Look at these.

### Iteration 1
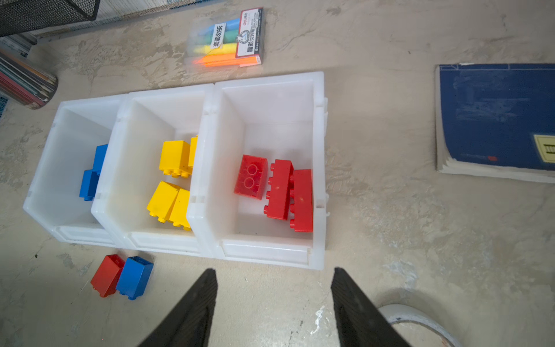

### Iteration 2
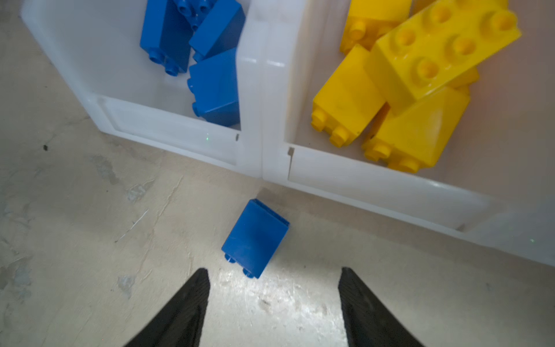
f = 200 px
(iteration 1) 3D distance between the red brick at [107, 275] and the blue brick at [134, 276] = 2 inches
